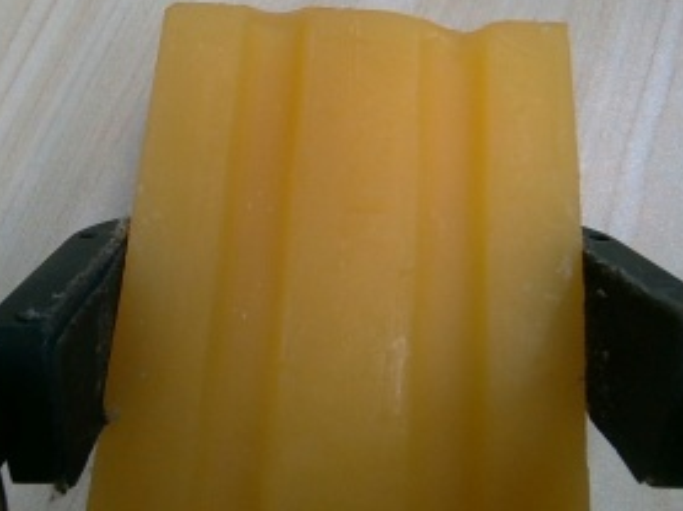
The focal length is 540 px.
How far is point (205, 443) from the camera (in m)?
0.070
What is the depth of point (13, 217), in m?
0.120
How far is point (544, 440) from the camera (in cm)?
7.0
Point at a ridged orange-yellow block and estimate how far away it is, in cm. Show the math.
Position in the image: (357, 254)
Edges: (128, 256), (581, 256)
Span in the image = 581 − 128 = 453 px
Physical span ≈ 6.4 cm
Distance from the camera = focal length × physical span ÷ span in the image = 540 × 6.4 ÷ 453 = 7.6 cm
